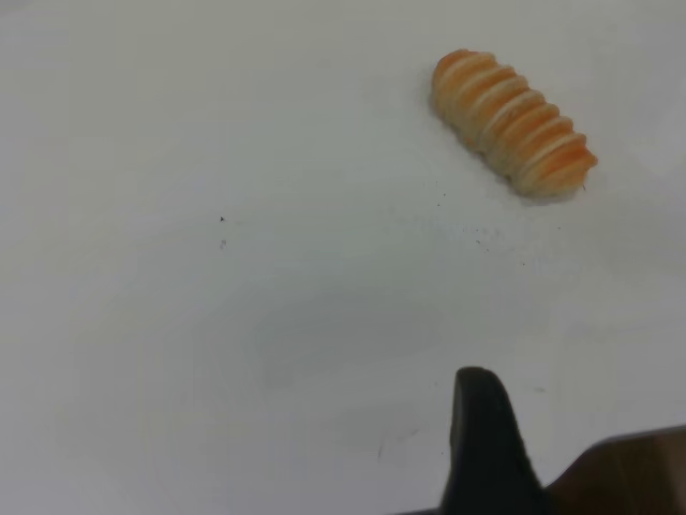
What's the depth of the bread at (513, 124) in this frame (centimeters)? Round it. Answer in JSON.
=> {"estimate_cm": 47}
I want to know how far pixel (609, 227) is from the camera. Use centimeters. Round it. Answer in JSON.
=> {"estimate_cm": 48}
Find the depth of pixel (229, 457). Use centimeters. Round it. Answer in JSON.
=> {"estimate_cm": 42}
whats closer to the camera pixel (212, 468) or pixel (113, 38)
Answer in JSON.
=> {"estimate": "pixel (212, 468)"}
Estimate the camera's range to pixel (372, 124). Use centimeters. Round it. Answer in JSON.
=> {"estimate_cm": 53}
Give the depth of pixel (599, 394) relative to the camera. Use centimeters. Round it. Answer in JSON.
=> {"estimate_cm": 42}
